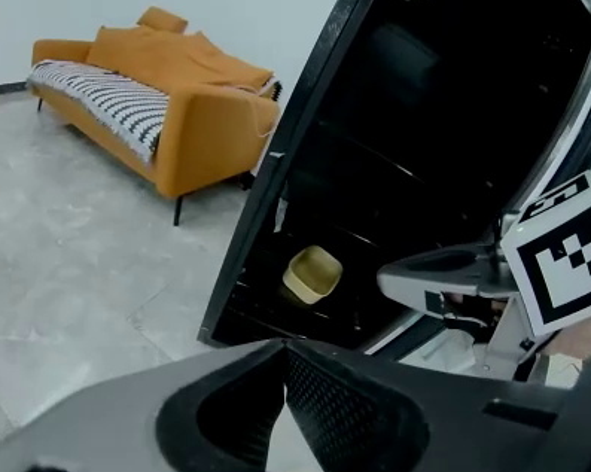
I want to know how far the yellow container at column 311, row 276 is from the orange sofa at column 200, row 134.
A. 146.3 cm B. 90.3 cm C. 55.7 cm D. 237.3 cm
C.
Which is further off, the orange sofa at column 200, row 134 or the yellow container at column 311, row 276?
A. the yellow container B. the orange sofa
B.
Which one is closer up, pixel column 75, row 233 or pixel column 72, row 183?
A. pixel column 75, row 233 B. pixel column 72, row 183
A.
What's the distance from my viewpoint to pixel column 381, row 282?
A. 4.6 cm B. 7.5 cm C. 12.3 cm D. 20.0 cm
D.
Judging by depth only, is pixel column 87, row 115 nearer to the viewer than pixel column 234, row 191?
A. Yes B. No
A.
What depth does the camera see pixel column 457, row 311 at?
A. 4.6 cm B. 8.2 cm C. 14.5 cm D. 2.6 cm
C.
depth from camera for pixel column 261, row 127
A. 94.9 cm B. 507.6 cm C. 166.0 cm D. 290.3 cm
A.
